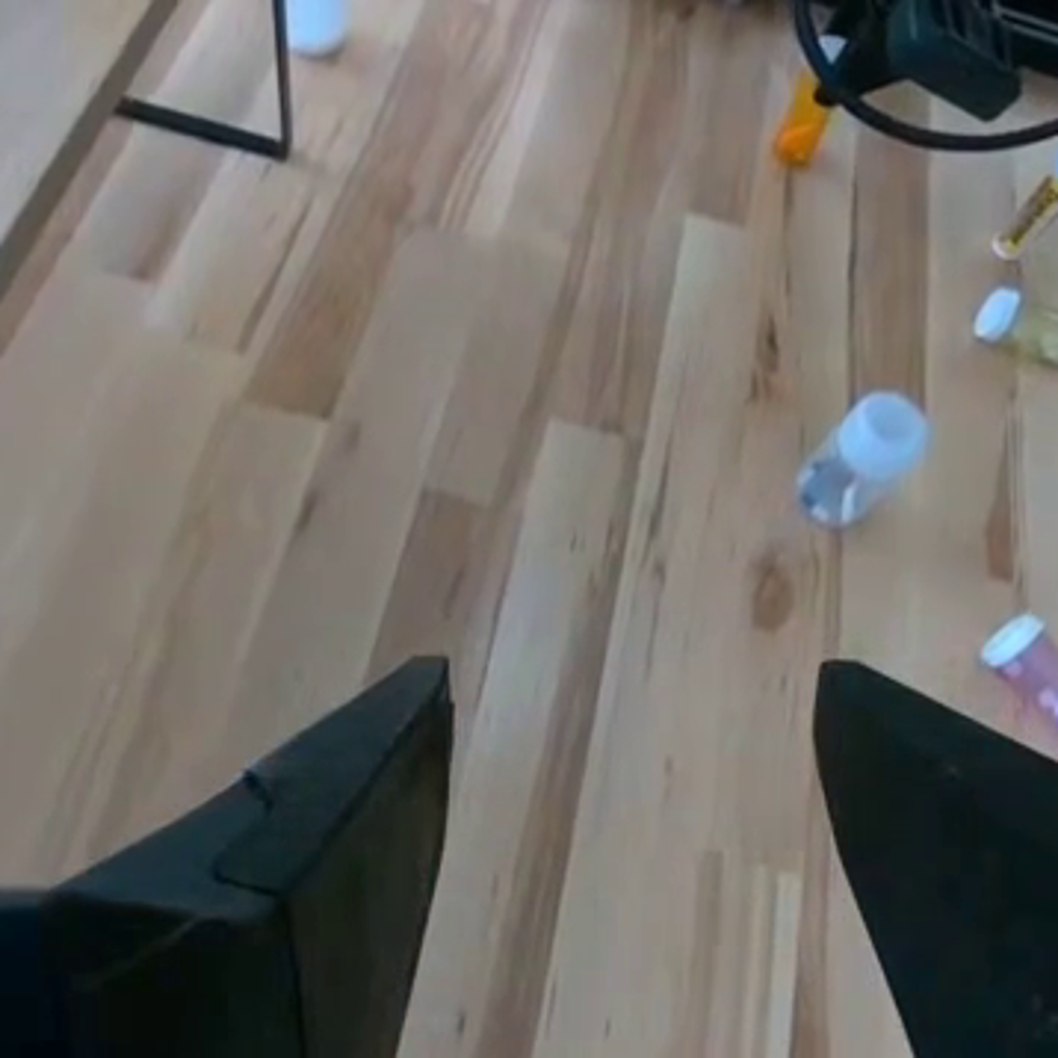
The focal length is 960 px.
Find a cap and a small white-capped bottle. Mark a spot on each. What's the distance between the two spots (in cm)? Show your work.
Cap: pixel (1021, 630), depth ≈ 39.9 cm
Small white-capped bottle: pixel (870, 453), depth ≈ 38.0 cm
Difference across the image ≈ 10.0 cm
Depth difference = 39.9 - 38.0 = 1.9 cm
Straight-line distance = √(difference across the image² + depth difference²) = √(10.0² + 1.9²) = 10.2 cm
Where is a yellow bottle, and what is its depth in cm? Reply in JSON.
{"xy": [805, 122], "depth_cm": 50.8}
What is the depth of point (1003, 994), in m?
0.07
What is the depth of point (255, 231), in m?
0.44
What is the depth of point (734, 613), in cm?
39.5
